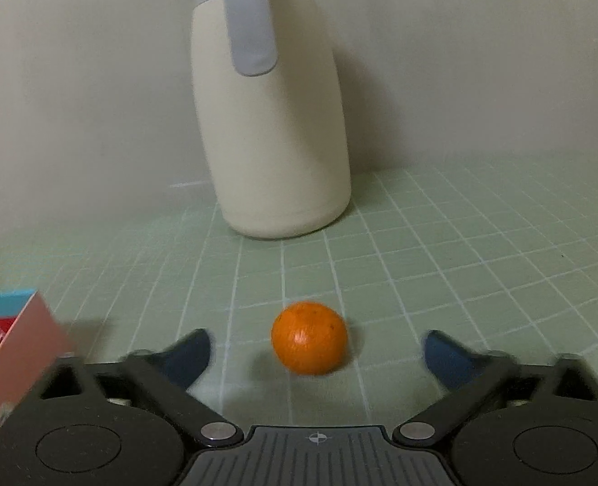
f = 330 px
Input: the depth at the loose orange at pixel <309, 337>? Reply in plain English.
Output: The camera sees the loose orange at pixel <309, 337> at a depth of 6.2 in.
Input: the depth at point <396, 421>? Reply in plain English.
Output: The camera sees point <396, 421> at a depth of 5.5 in.
Input: the depth at the cream thermos jug at pixel <273, 110>? Reply in plain English.
Output: The camera sees the cream thermos jug at pixel <273, 110> at a depth of 9.2 in.
Input: the depth at point <78, 258>? Reply in plain English.
Output: The camera sees point <78, 258> at a depth of 13.4 in.
Input: the depth at point <330, 295>? Reply in plain English.
Output: The camera sees point <330, 295> at a depth of 8.8 in.
